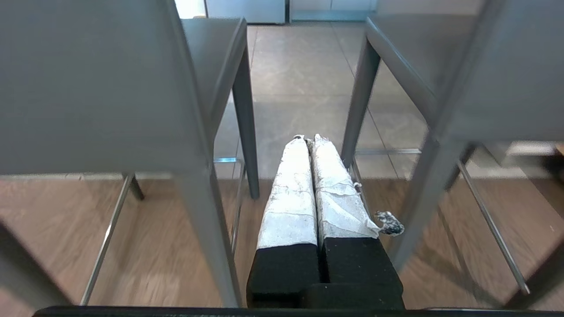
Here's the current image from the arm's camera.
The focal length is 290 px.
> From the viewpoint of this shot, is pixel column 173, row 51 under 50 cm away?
Yes
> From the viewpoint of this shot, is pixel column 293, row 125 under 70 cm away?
No
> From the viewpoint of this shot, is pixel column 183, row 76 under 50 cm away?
Yes
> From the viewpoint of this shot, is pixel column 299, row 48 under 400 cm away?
Yes
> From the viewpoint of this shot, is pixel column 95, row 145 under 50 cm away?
Yes
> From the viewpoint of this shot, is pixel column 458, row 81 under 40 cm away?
Yes
